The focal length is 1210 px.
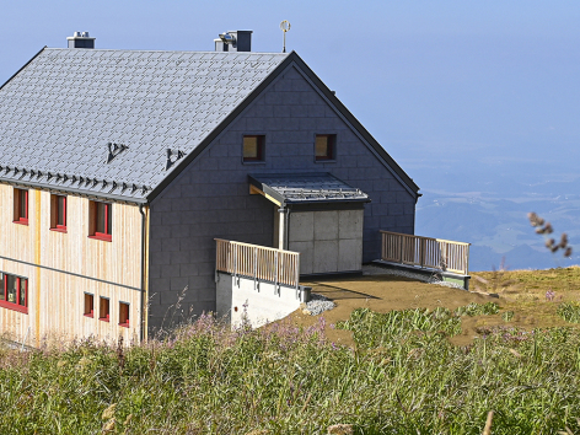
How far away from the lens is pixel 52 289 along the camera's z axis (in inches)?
1182

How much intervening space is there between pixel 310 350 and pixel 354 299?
1304 cm

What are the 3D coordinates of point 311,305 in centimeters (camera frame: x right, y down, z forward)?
(44, 180, 2475)

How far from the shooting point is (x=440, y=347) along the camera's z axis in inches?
465

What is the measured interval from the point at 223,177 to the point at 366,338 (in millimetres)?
12671

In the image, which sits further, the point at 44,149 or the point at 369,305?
the point at 44,149

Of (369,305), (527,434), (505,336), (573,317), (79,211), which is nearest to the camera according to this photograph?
(527,434)

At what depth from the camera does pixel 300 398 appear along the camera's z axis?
32.3 ft

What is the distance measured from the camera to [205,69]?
1212 inches

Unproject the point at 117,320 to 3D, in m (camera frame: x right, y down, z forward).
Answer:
(-4.02, 2.39, 28.09)

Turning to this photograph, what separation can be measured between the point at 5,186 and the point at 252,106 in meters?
7.17

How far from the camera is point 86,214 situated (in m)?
28.7

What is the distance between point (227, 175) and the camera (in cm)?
2840

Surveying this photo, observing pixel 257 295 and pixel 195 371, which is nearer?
pixel 195 371

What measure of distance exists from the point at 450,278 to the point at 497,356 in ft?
56.4

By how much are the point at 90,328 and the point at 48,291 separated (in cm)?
199

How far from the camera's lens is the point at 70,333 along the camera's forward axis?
29.5 meters

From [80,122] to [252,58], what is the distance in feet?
16.6

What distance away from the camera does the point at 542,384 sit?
9551mm

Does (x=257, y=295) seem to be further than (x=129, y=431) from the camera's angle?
Yes

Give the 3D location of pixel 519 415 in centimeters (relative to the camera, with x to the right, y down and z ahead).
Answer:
(170, 147, 897)

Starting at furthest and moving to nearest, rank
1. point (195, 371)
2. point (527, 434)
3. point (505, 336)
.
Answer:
point (505, 336) > point (195, 371) > point (527, 434)

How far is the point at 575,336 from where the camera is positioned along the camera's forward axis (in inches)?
546
